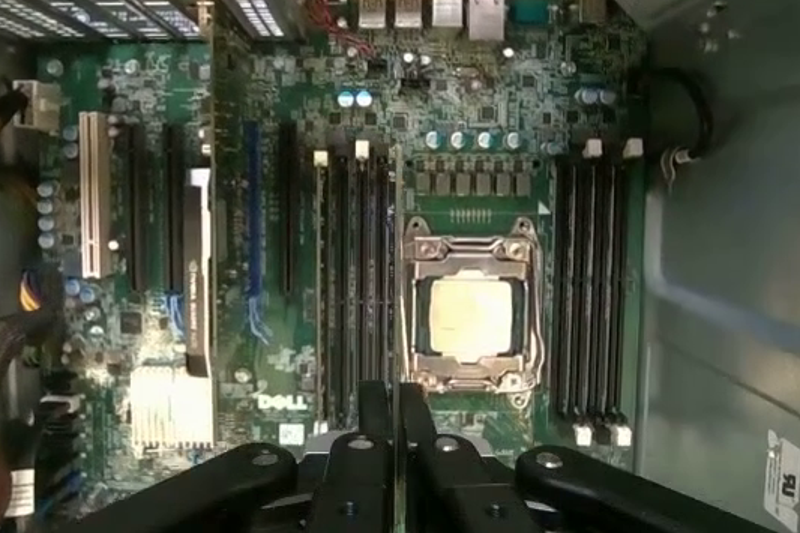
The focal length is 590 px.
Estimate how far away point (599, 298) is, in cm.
30.9
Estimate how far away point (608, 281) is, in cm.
31.0
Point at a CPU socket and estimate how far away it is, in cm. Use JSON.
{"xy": [472, 301], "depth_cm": 30.6}
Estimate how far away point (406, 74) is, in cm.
30.6
